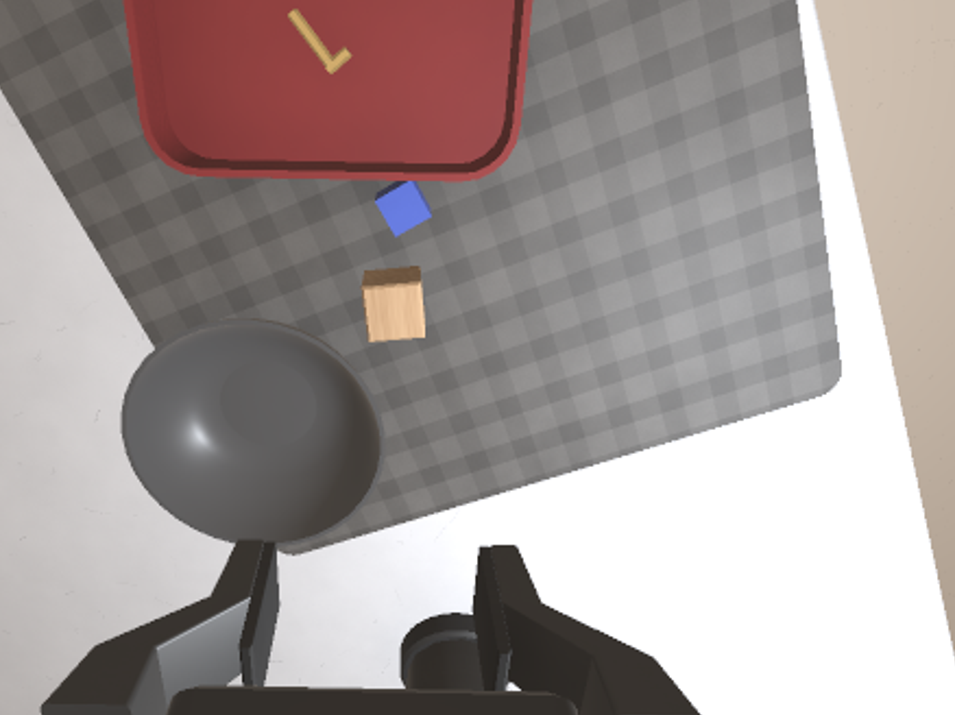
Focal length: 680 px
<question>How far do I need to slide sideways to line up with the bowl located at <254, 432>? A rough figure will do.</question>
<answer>Left: 9 cm.</answer>
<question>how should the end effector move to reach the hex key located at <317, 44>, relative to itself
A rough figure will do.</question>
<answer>Left: 4 cm; up: 10 cm; forward: 28 cm.</answer>
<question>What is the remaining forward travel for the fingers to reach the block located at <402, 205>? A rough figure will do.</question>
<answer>27 cm.</answer>
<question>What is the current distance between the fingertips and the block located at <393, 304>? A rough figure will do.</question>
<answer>26 cm.</answer>
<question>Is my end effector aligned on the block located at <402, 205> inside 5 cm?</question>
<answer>Yes.</answer>
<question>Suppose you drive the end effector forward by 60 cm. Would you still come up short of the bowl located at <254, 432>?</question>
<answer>No.</answer>
